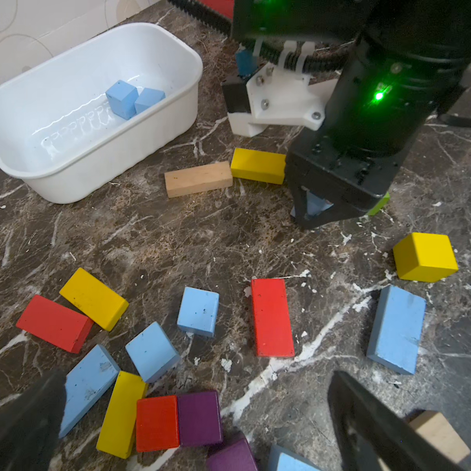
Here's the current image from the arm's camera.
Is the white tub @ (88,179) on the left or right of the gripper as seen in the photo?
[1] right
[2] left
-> 2
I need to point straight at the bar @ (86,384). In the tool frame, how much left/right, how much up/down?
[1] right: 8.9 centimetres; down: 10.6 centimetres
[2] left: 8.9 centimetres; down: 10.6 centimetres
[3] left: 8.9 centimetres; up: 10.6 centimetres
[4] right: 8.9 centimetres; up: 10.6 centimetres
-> 2
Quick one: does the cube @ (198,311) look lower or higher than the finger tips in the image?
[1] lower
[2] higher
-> 2
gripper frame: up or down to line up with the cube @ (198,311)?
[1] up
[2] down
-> 2
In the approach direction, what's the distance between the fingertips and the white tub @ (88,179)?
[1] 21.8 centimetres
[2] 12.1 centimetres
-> 1
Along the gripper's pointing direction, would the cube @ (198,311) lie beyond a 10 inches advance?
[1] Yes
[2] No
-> 2
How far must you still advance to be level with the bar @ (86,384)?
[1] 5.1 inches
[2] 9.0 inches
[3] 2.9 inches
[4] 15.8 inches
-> 3
